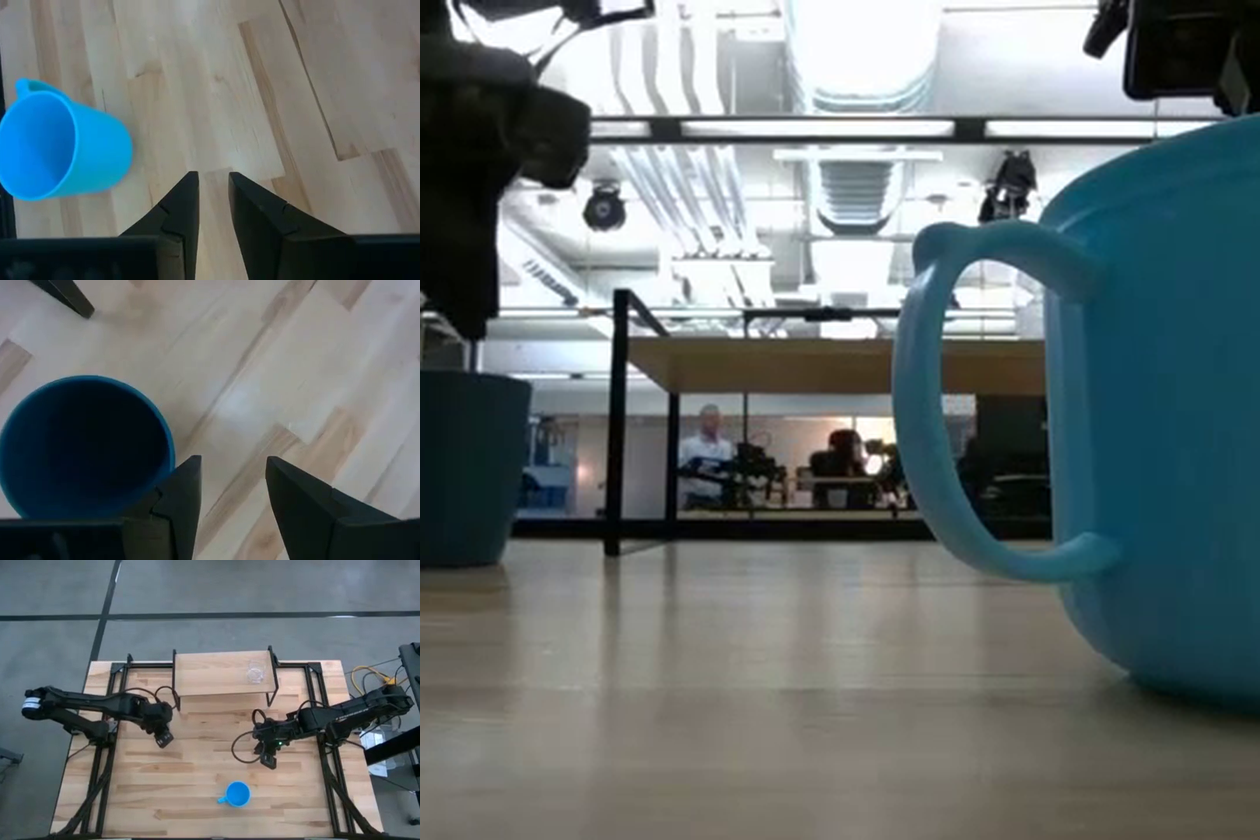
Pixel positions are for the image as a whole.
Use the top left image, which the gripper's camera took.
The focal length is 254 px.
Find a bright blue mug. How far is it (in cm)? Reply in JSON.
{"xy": [57, 152], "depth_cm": 25.4}
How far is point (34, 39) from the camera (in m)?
0.34
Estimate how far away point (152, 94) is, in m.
0.27
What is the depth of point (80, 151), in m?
0.18
